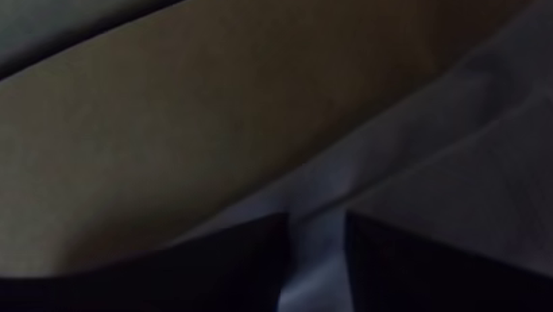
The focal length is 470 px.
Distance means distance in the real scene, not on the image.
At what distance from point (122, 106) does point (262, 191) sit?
0.05 m

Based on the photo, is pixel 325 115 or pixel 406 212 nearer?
pixel 406 212

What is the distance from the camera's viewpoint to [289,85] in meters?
0.14

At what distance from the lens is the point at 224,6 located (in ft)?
0.49

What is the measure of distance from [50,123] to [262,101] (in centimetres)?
7.2

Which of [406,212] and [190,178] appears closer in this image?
[406,212]

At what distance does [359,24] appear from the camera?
0.15m

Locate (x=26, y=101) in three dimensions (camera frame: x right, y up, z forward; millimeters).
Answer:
(-87, 16, 145)

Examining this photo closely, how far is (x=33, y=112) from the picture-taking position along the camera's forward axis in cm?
14.4

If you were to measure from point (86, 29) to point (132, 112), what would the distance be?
0.05 meters

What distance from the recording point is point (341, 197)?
120mm

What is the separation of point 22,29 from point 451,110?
0.15 m

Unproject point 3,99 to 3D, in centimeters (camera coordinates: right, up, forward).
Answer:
(-9.8, 1.7, 14.5)

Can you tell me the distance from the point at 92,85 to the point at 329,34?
0.08m

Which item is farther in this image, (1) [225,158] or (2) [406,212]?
(1) [225,158]

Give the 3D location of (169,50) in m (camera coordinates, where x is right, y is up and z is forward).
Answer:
(-0.035, 0.034, 0.147)

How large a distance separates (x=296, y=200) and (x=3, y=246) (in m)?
0.10

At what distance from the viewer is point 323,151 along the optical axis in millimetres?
127

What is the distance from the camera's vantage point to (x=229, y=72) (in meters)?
0.14

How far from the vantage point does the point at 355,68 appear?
143 mm

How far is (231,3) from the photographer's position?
14.9 cm
